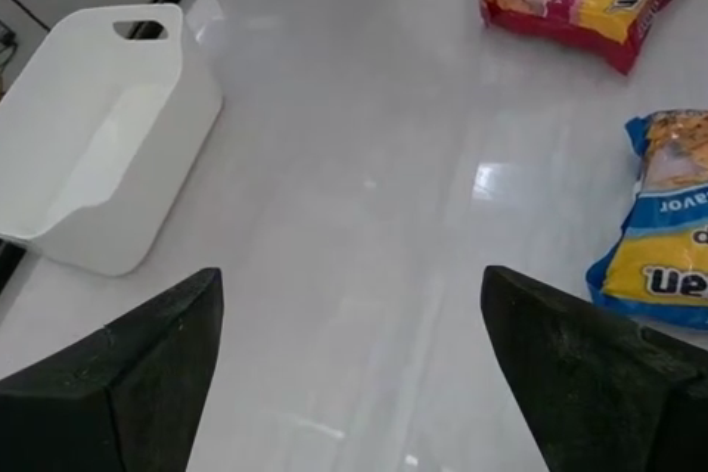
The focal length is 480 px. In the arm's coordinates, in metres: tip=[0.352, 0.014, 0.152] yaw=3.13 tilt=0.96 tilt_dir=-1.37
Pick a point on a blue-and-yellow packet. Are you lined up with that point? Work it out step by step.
Blue-and-yellow packet: pixel (698, 221)
Where the gripper would land if lowered straight down: (422, 417)
Offset right in the image ~ 0.133 m
Offset up in the image ~ 0.066 m
Image right, in the arm's axes = (cos(yaw), sin(yaw)) = (cos(3.13), sin(3.13)) = (-1.000, 0.012)
Image up, in the arm's axes = (-sin(yaw), cos(yaw)) = (-0.012, -1.000)
Move = offset right * image right + offset up * image up = 0.133 * (-1.000, 0.012) + 0.066 * (-0.012, -1.000) = (-0.134, -0.064) m
New position = tip + move = (0.352, 0.014) + (-0.134, -0.064) = (0.218, -0.050) m
Length of the move = sqrt((-0.134)**2 + (-0.064)**2) = 0.148 m
Lined up (within 0.02 m)? 0.148 >= 0.02, so no
